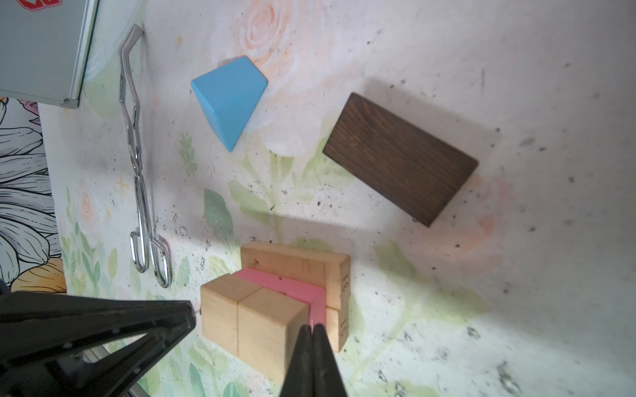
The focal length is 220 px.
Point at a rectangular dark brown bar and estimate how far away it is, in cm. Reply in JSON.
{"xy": [416, 170], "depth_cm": 9.3}
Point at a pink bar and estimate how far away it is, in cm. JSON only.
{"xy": [305, 292], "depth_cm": 11.7}
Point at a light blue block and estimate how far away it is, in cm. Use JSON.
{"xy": [228, 90], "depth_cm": 13.5}
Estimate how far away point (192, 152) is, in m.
0.190
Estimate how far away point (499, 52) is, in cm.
8.6
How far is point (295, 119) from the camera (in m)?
0.135
